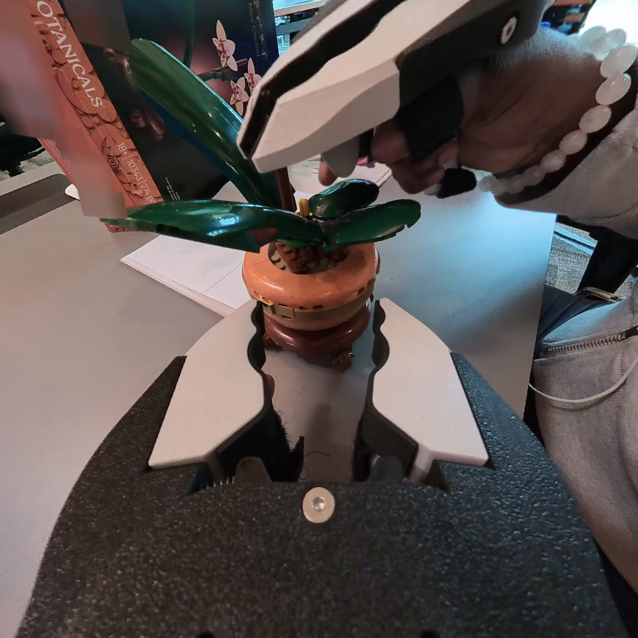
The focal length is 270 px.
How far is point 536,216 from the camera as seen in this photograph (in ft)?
0.924

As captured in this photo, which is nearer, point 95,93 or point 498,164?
point 498,164

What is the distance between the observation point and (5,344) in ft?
0.719

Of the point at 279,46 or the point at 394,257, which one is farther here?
the point at 279,46

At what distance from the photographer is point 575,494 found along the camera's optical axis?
6.93 inches

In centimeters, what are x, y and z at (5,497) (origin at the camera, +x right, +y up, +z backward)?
(-17.5, -9.9, -14.9)

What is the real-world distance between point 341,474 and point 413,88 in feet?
0.572

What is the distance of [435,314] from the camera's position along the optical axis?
21.0 centimetres

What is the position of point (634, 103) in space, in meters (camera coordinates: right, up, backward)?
(0.156, 0.106, -0.132)

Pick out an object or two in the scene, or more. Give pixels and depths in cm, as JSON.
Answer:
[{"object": "lego orchid pot", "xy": [303, 286], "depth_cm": 11.9}]

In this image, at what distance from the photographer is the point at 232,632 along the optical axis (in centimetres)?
3.7

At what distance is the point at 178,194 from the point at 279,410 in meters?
0.292

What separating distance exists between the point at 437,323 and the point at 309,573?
0.191 metres

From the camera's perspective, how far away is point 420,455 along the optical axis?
0.206 ft

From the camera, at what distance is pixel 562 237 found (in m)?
1.357

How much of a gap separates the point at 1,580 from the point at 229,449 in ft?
0.561

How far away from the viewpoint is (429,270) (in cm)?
24.2

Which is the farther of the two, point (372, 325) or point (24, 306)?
point (24, 306)
